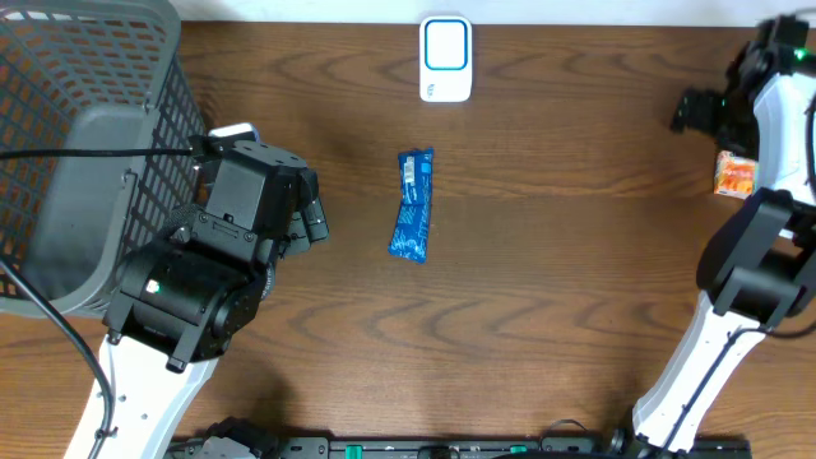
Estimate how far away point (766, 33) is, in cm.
72.2
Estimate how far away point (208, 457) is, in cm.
63.0
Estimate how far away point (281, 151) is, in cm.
46.5
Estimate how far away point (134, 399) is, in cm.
37.4
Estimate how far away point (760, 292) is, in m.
0.563
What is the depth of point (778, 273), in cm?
55.8
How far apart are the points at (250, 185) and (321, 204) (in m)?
0.163
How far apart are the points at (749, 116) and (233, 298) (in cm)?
66.5
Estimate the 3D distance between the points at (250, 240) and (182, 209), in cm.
17.2
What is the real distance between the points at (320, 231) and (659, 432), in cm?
44.9
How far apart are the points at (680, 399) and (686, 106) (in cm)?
42.8
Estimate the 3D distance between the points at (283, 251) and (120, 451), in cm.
23.5
